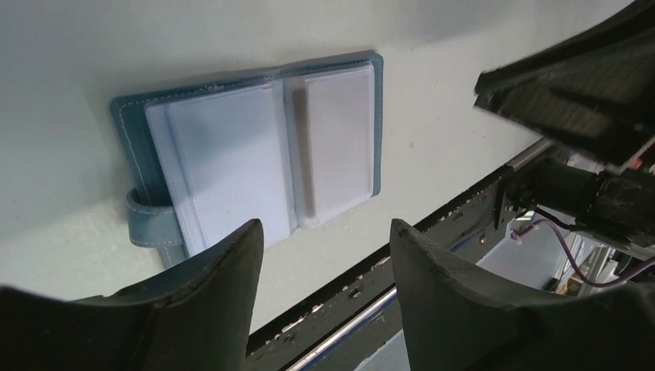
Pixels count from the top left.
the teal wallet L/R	Left.
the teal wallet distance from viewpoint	6.1 inches.
